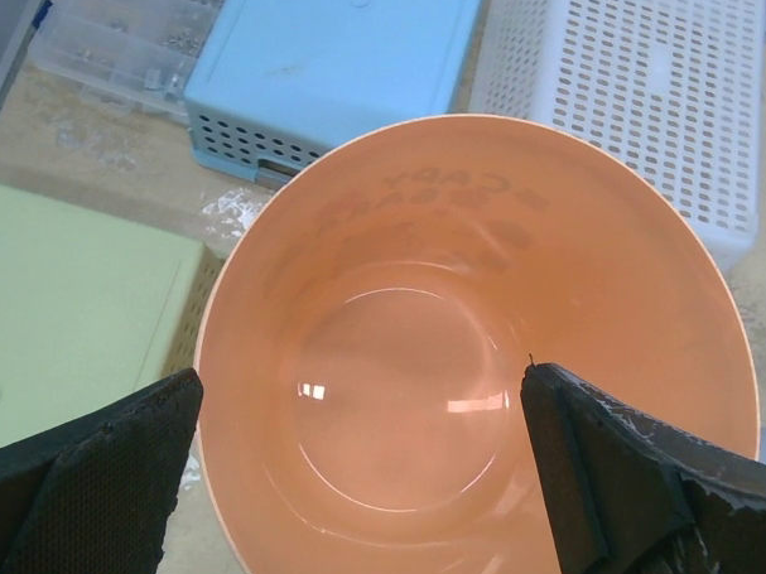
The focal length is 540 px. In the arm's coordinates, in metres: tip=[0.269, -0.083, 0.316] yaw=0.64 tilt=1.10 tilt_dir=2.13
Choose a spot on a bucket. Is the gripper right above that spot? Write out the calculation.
Bucket: pixel (467, 250)
Going straight down, the gripper lands at: (331, 413)
Offset right in the image ≈ 0.089 m
Offset up in the image ≈ 0.112 m
Image right, in the arm's axes = (cos(yaw), sin(yaw)) = (cos(0.64), sin(0.64)) = (0.802, 0.597)
Image up, in the arm's axes = (-sin(yaw), cos(yaw)) = (-0.597, 0.802)
Move = offset right × image right + offset up × image up = 0.089 × (0.802, 0.597) + 0.112 × (-0.597, 0.802) = (0.005, 0.143) m
Target = tip + move = (0.269, -0.083) + (0.005, 0.143) = (0.274, 0.060) m
Distance to move = √(0.005² + 0.143²) = 0.143 m
Lined up (within 0.02 m)? 0.143 ≥ 0.02, so no
